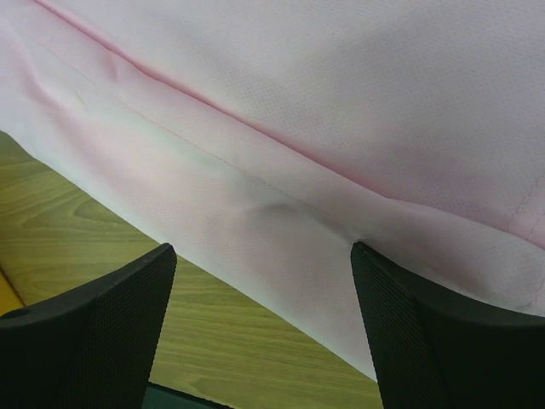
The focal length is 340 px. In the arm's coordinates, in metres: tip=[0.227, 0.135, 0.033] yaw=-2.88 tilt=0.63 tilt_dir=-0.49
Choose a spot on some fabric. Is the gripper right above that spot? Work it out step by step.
Fabric: pixel (266, 135)
Where the gripper would land: (282, 229)
Offset right in the image ≈ -0.007 m
Offset up in the image ≈ 0.046 m
Image right, in the arm's axes = (cos(yaw), sin(yaw)) = (cos(-2.88), sin(-2.88)) = (-0.966, -0.259)
Image up, in the arm's axes = (-sin(yaw), cos(yaw)) = (0.259, -0.966)
Move = offset right · image right + offset up · image up = -0.007 · (-0.966, -0.259) + 0.046 · (0.259, -0.966) = (0.019, -0.043) m
Target = tip + move = (0.227, 0.135) + (0.019, -0.043) = (0.246, 0.092) m
Distance to move = √(0.019² + (-0.043)²) = 0.047 m
Lined up (within 0.02 m)? 0.047 ≥ 0.02, so no
